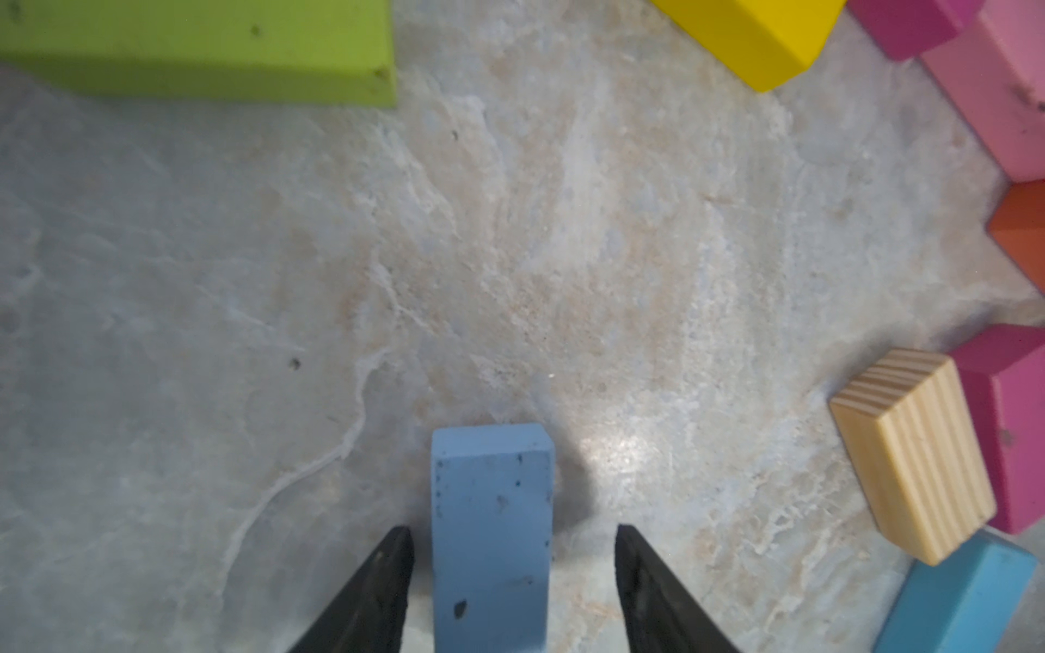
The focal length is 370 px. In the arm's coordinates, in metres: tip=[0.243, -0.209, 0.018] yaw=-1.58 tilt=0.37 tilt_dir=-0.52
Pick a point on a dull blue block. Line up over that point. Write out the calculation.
Dull blue block: at (491, 525)
Where the gripper would land: (515, 539)
Error right in the picture ≈ -0.007 m
Error up in the picture ≈ 0.011 m
Picture right, in the arm's axes = (cos(yaw), sin(yaw)) = (cos(-1.58), sin(-1.58)) = (-0.009, -1.000)
Picture up, in the arm's axes = (-sin(yaw), cos(yaw)) = (1.000, -0.009)
Move = error right × picture right + error up × picture up = -0.007 × (-0.009, -1.000) + 0.011 × (1.000, -0.009) = (0.011, 0.007) m
Target = tip + move = (0.243, -0.209) + (0.011, 0.007) = (0.254, -0.202) m
Distance to move = √(0.011² + 0.007²) = 0.013 m
Lined up already (within 0.02 m)? 0.013 < 0.02, so yes
